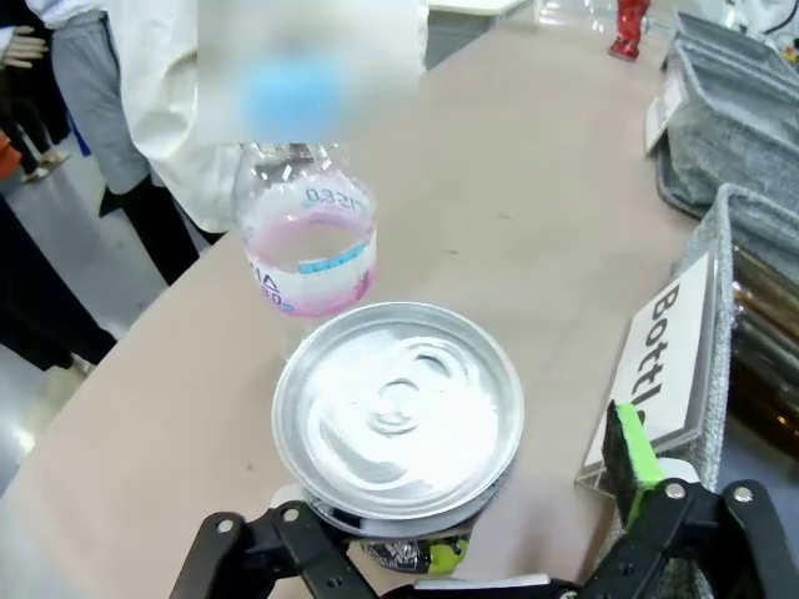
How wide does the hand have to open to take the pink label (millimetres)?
~50 mm
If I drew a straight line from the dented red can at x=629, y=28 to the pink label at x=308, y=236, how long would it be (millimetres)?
~712 mm
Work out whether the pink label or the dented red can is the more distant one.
the dented red can
